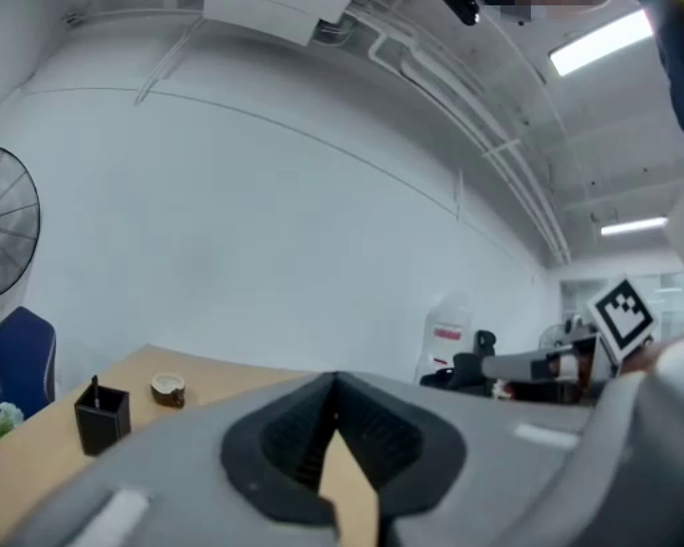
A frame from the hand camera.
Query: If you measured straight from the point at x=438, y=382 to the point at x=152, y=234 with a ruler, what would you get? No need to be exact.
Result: Approximately 165 cm
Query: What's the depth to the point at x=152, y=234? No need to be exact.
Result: Approximately 78 cm
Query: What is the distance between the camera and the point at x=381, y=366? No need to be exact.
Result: Approximately 135 cm
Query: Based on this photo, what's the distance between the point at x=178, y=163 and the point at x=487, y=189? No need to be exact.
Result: Approximately 345 cm
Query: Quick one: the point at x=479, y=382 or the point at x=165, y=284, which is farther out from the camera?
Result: The point at x=479, y=382
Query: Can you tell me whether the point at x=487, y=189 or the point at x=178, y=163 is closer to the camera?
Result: The point at x=178, y=163
